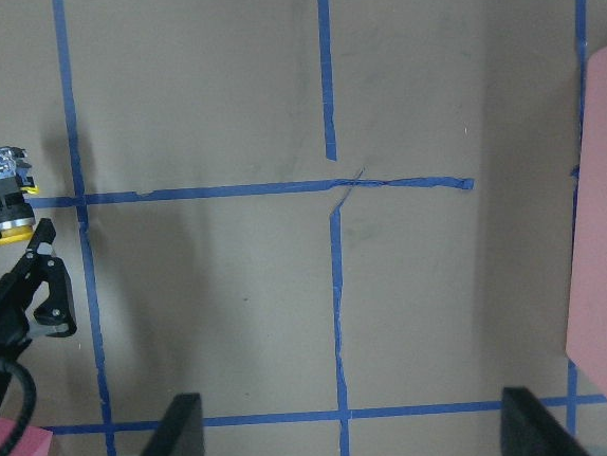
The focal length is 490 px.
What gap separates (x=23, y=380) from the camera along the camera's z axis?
1.164 feet

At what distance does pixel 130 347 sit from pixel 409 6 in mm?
423

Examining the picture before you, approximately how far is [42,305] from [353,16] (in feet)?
1.19

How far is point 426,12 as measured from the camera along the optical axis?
17.51 inches

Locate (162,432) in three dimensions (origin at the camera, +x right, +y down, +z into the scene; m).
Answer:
(-0.035, 0.051, 0.123)

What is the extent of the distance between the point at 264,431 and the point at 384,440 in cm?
12.4

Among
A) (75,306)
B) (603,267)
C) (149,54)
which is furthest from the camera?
(75,306)

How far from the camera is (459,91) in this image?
45.5 cm

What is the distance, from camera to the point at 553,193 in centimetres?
46.9

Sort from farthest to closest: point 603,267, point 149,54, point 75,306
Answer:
point 75,306
point 149,54
point 603,267

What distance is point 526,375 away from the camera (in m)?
0.50

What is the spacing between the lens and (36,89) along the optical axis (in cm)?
45.9

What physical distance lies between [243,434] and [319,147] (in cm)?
30.3

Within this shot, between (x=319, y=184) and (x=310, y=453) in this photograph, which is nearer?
(x=319, y=184)

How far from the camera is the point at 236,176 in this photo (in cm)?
47.0

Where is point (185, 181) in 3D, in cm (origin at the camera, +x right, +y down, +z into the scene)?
(-11.3, -4.5, 47.1)

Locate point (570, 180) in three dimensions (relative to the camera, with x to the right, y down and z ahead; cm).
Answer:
(25.6, -4.6, 46.7)

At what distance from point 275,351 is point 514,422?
379 millimetres

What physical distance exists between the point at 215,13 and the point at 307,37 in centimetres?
8.6

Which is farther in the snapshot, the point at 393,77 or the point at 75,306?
the point at 75,306

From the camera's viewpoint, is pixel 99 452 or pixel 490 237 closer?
pixel 490 237

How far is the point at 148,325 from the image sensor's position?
1.618 feet

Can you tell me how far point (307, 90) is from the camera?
0.46 metres
